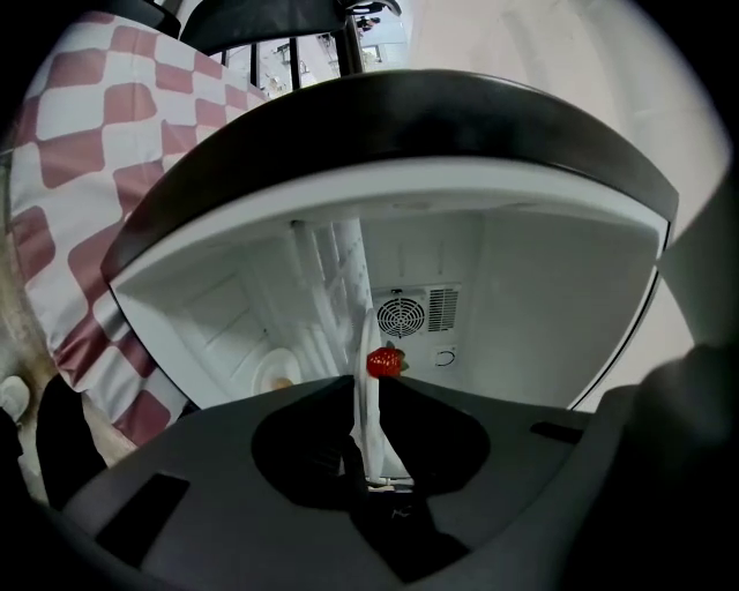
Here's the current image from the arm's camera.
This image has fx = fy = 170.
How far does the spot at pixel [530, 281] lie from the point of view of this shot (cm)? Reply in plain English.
Seen from the camera, the spot at pixel [530, 281] lies at a depth of 14.0 centimeters.
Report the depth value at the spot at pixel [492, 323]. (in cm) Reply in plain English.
The estimated depth of the spot at pixel [492, 323] from the camera is 21.7 centimeters.
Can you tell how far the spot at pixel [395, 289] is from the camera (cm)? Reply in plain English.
Looking through the camera, the spot at pixel [395, 289] is about 26.7 centimeters away.
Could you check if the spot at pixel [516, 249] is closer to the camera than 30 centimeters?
yes
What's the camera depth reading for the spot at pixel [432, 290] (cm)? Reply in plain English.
The spot at pixel [432, 290] is at a depth of 26.3 centimeters.
